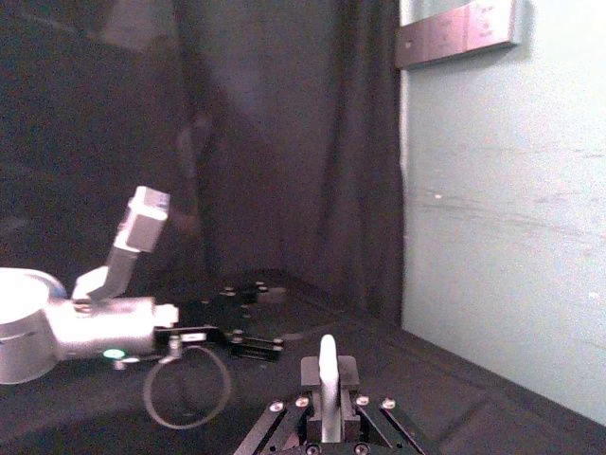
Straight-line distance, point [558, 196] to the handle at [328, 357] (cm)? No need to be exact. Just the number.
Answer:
70
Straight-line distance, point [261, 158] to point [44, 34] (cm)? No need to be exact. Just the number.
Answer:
46
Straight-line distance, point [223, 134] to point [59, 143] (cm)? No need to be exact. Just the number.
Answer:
31
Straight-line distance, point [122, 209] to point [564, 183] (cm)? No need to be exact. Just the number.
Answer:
85
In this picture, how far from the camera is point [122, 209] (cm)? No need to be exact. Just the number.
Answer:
77
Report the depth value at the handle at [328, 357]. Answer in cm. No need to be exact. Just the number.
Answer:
15
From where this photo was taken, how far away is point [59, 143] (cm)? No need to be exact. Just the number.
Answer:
69
